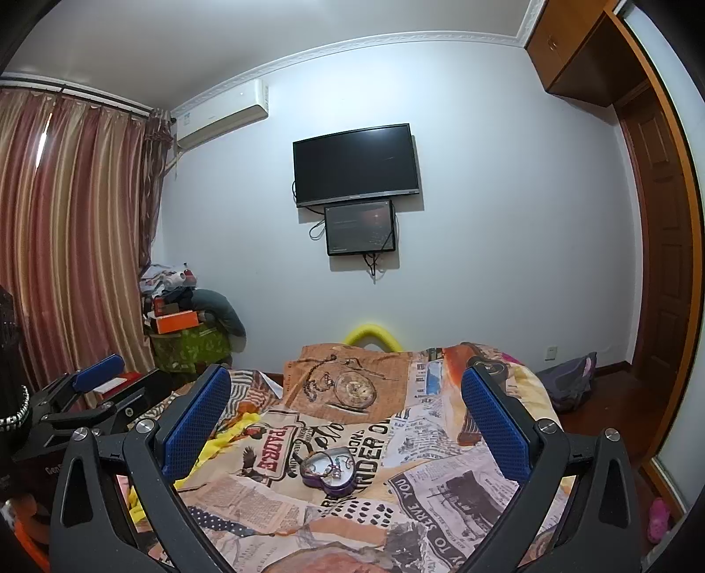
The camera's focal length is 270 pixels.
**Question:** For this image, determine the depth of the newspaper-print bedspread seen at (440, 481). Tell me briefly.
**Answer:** The newspaper-print bedspread seen at (440, 481) lies at roughly 34.1 centimeters from the camera.

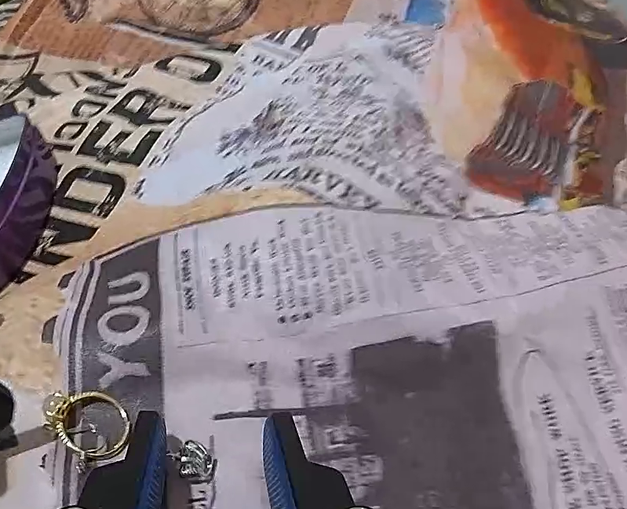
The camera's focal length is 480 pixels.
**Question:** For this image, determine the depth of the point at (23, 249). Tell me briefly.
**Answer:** The point at (23, 249) lies at roughly 19.3 centimeters from the camera.

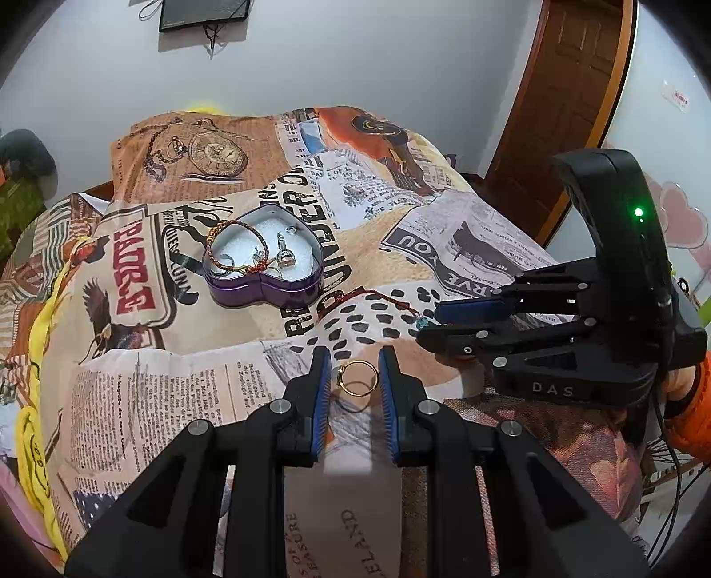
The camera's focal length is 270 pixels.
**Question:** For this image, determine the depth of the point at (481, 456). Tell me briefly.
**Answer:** The point at (481, 456) lies at roughly 6.1 centimeters from the camera.

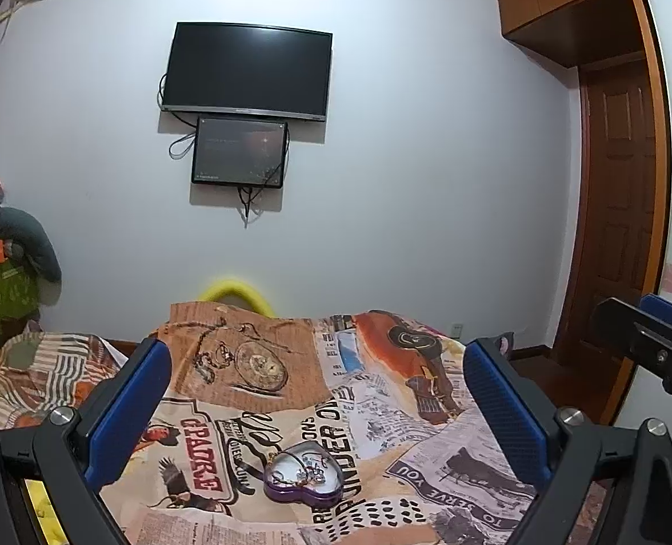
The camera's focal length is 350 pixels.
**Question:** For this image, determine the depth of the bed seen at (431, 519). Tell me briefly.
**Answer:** The bed seen at (431, 519) lies at roughly 31.8 centimeters from the camera.

